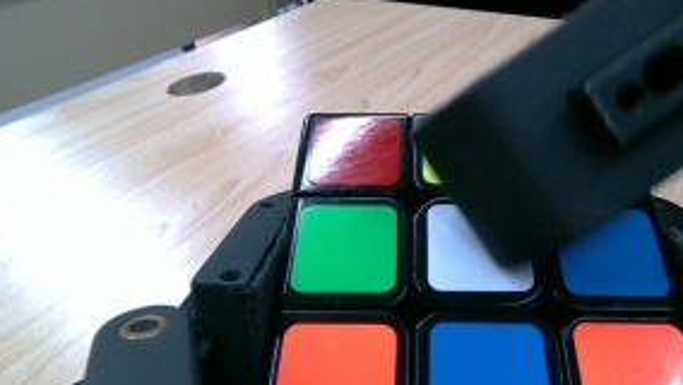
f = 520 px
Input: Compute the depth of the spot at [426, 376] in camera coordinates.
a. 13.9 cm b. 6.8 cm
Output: b.
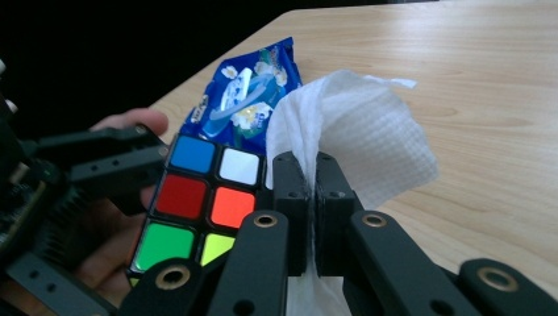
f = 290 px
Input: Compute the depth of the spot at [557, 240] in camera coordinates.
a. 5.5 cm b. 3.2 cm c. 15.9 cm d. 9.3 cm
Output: c.
